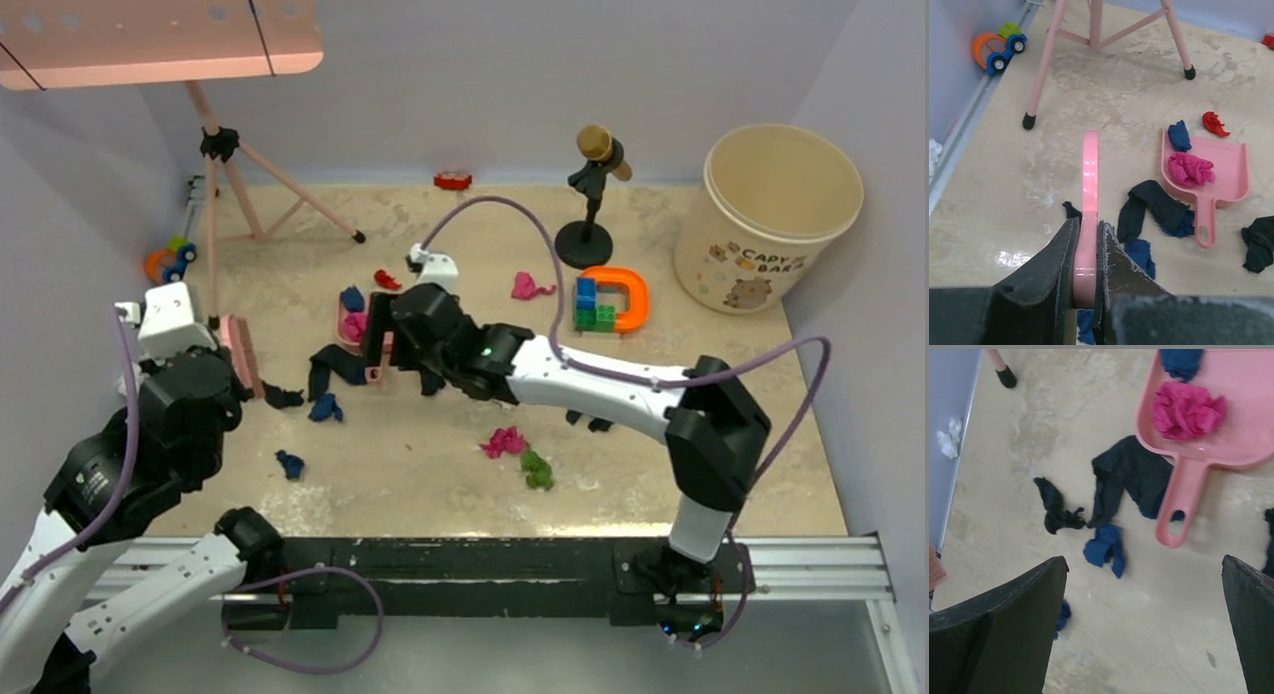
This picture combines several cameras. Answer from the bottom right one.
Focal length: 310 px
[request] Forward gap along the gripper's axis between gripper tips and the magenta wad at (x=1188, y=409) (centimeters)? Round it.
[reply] 17cm
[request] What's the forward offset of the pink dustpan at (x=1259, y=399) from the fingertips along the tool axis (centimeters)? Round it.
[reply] 18cm
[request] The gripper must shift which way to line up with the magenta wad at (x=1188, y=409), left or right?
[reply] Right
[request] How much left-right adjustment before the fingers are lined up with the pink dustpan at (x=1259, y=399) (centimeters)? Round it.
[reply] Right 10cm
